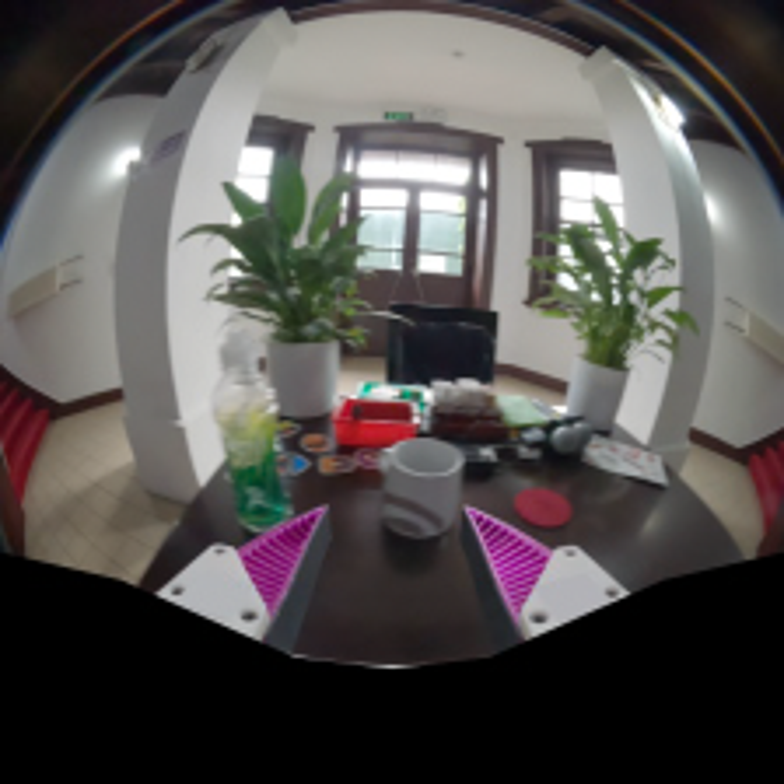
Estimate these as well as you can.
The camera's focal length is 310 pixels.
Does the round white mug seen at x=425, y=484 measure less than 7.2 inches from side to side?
Yes.

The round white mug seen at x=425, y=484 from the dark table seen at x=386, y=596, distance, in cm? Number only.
11.2

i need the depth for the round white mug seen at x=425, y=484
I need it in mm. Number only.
273

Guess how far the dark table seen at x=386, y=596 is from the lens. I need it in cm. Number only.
22.6

